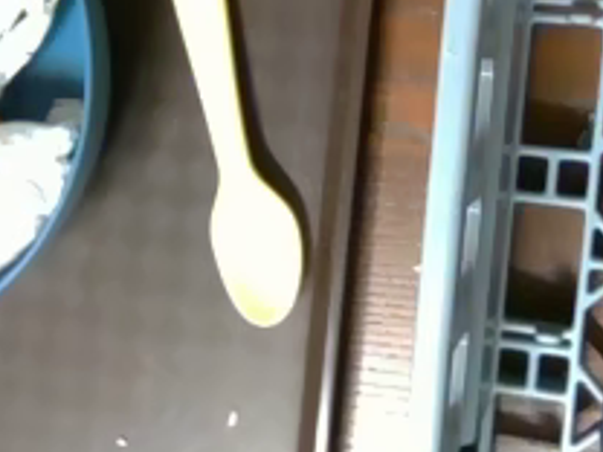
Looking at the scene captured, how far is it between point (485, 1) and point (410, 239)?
4.89 inches

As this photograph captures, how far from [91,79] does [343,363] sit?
0.137 meters

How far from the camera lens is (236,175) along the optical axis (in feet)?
1.146

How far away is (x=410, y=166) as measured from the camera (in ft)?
1.107

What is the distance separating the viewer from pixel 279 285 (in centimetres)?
35.2

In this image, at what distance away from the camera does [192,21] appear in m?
0.347

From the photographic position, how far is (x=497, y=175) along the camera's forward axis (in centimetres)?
28.3

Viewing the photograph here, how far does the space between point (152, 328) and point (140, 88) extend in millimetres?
94

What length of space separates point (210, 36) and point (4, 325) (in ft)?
0.489

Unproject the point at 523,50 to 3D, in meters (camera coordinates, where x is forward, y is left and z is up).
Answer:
(0.304, -0.074, 0.058)

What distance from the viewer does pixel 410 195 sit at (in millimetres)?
339

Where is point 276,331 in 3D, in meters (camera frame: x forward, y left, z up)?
(0.362, 0.008, -0.039)

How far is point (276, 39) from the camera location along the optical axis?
13.57 inches

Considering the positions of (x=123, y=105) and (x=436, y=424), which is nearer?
(x=436, y=424)

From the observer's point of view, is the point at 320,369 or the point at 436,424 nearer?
the point at 436,424

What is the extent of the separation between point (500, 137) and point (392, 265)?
3.20 inches

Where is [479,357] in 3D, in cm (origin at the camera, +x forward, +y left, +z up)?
(29.2, -5.5, -4.0)

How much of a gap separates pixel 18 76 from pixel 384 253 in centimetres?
15.7

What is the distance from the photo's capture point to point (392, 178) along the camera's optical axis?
34.0cm

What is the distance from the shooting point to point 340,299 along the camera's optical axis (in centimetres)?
34.9
